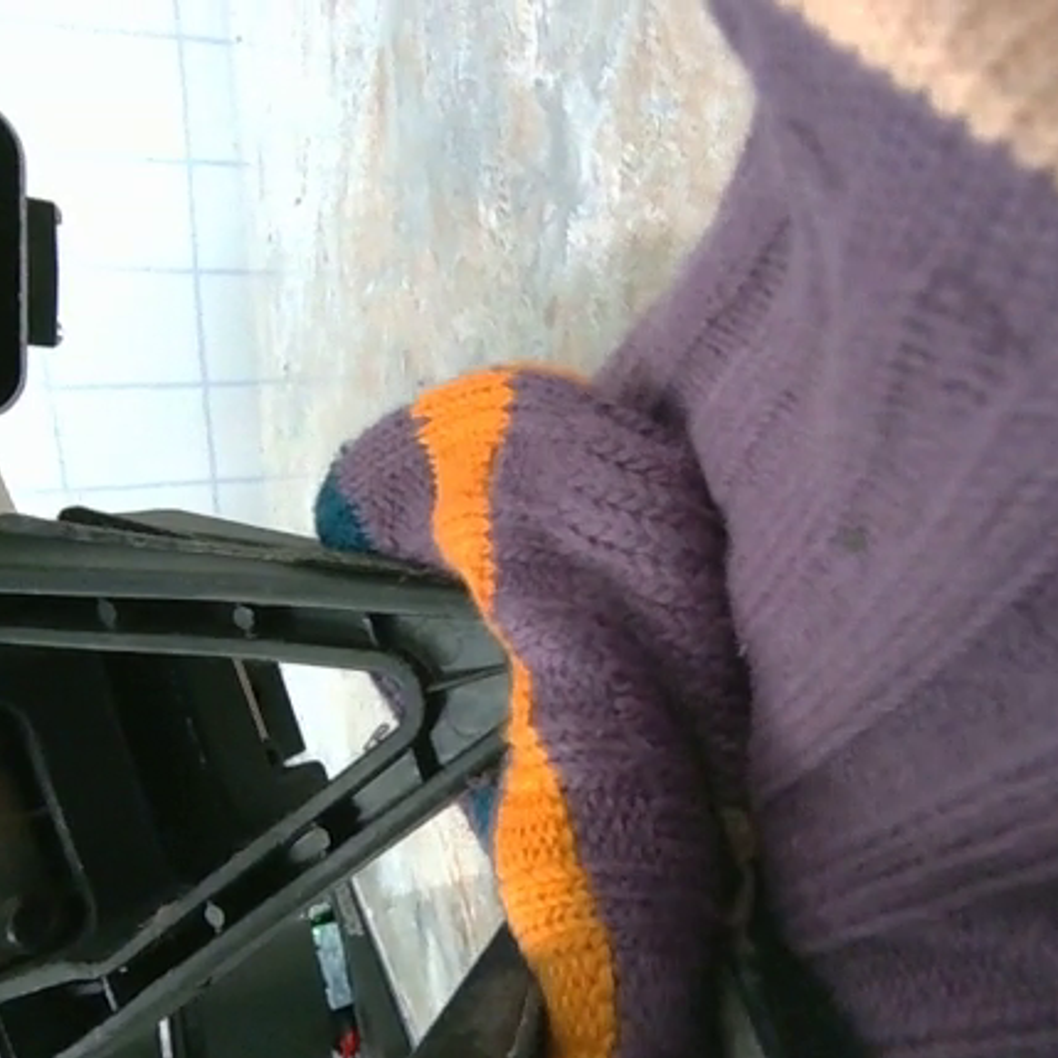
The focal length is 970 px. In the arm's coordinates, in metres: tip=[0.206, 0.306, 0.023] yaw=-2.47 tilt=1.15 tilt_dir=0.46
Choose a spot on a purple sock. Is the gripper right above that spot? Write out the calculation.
Purple sock: at (1002, 620)
Where the gripper would land: (768, 908)
Offset right in the picture ≈ 0.028 m
Offset up in the picture ≈ 0.038 m
Picture right, in the arm's axes = (cos(yaw), sin(yaw)) = (cos(-2.47), sin(-2.47)) = (-0.783, -0.622)
Picture up, in the arm's axes = (-sin(yaw), cos(yaw)) = (0.622, -0.783)
Move = offset right * picture right + offset up * picture up = 0.028 * (-0.783, -0.622) + 0.038 * (0.622, -0.783) = (0.002, -0.047) m
Goal = tip + move = (0.206, 0.306) + (0.002, -0.047) = (0.208, 0.259) m
Distance to move = sqrt(0.002^2 + (-0.047)^2) = 0.047 m
Lined up (within 0.02 m)? 0.047 >= 0.02, so no
